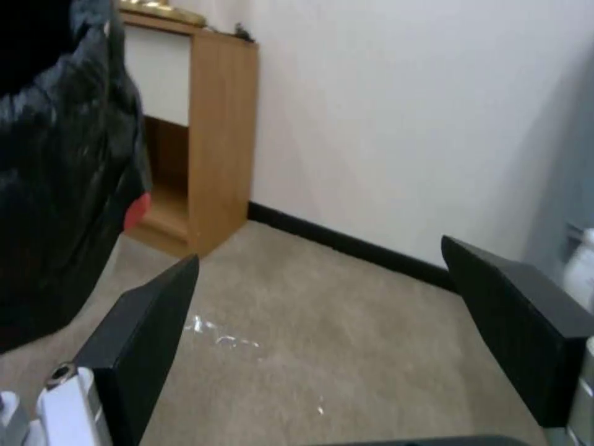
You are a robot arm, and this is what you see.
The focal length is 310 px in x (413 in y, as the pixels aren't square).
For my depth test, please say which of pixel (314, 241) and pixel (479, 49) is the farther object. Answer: pixel (314, 241)
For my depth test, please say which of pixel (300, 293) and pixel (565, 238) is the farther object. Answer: pixel (300, 293)
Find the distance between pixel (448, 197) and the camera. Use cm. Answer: 85.3
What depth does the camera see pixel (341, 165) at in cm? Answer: 93.7
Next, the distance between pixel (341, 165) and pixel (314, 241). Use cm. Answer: 21.3
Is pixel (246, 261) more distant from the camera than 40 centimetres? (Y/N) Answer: Y
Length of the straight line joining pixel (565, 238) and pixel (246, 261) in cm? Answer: 70.9
